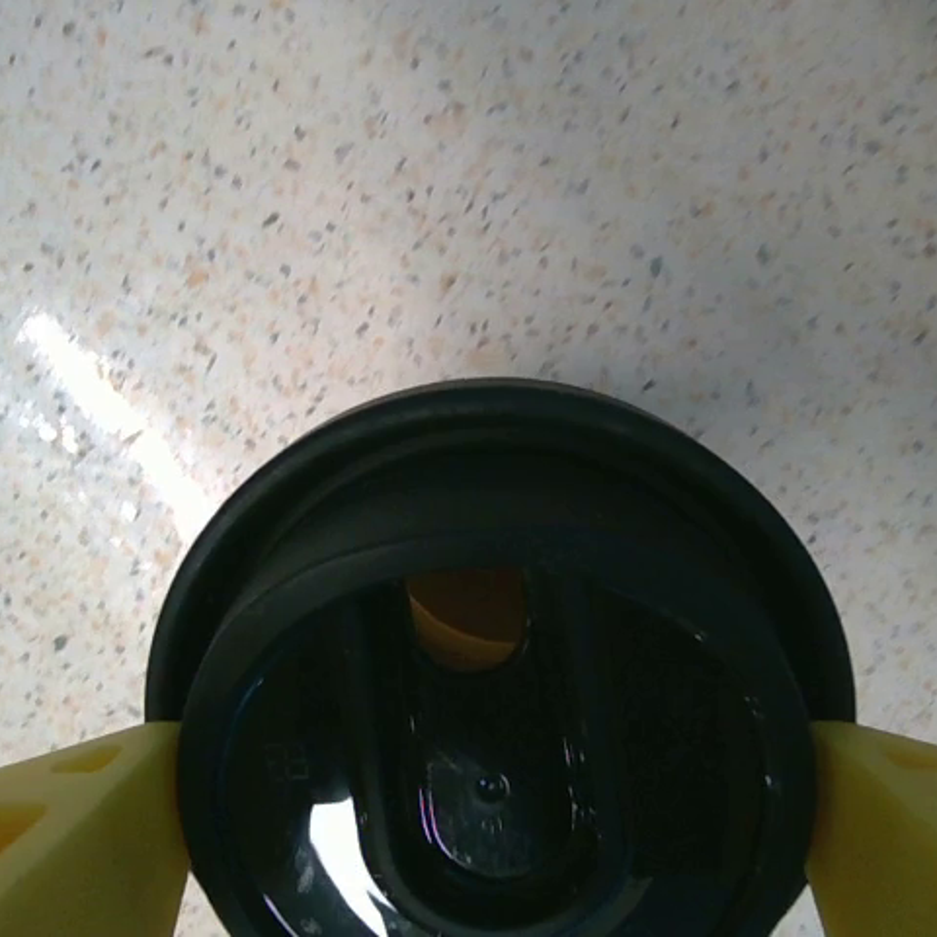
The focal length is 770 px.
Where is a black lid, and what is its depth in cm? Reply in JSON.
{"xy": [494, 658], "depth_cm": 8.5}
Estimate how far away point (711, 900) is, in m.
0.085
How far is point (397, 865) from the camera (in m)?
0.084
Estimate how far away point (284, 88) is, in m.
0.185
